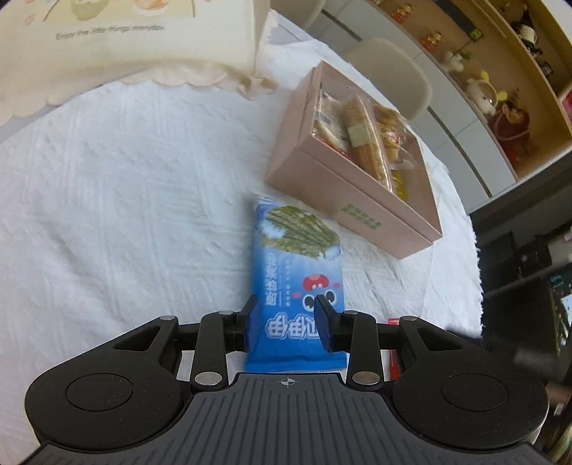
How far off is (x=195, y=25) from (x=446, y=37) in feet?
4.879

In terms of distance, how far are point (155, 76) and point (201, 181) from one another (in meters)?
0.140

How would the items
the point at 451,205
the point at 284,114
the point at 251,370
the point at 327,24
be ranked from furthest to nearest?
the point at 327,24, the point at 451,205, the point at 284,114, the point at 251,370

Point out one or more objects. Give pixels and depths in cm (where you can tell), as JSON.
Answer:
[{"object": "pink box", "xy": [340, 186], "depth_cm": 23.6}, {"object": "long bread-stick snack", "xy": [361, 143], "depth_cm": 28.7}, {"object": "red packet", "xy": [393, 361]}, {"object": "blue snack packet", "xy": [300, 265], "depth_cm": 20.9}]

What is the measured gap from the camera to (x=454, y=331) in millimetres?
337

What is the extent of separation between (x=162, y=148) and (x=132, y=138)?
0.029 metres

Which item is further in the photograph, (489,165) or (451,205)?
(489,165)

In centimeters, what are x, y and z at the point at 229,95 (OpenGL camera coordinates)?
(-6.6, 16.0, -27.2)

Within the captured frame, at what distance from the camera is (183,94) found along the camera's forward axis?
23.5cm

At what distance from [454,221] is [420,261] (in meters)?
0.246

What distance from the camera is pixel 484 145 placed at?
104.2 centimetres

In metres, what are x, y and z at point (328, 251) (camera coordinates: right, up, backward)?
(0.036, -0.014, -0.232)

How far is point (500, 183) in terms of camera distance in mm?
1096

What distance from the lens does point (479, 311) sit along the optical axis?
427 millimetres

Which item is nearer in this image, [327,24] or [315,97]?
[315,97]

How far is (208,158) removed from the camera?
22.2cm

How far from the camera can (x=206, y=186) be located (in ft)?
0.685

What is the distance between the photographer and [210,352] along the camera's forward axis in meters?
0.073
